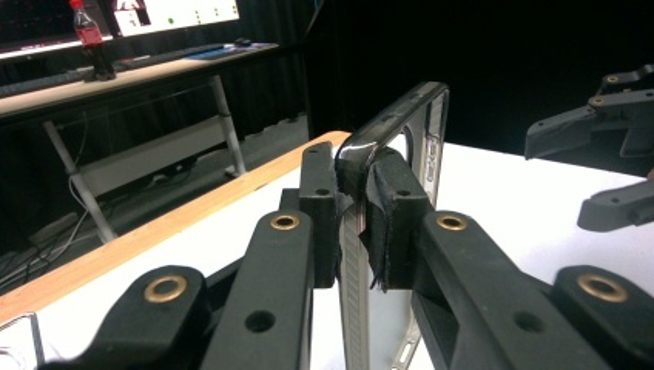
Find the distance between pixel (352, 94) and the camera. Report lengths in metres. 1.575
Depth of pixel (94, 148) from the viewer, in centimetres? 168.6
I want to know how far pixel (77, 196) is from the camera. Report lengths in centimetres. 149.9
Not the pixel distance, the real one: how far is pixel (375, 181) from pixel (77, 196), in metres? 1.805
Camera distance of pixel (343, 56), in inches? 57.3
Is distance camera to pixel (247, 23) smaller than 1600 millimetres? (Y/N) N
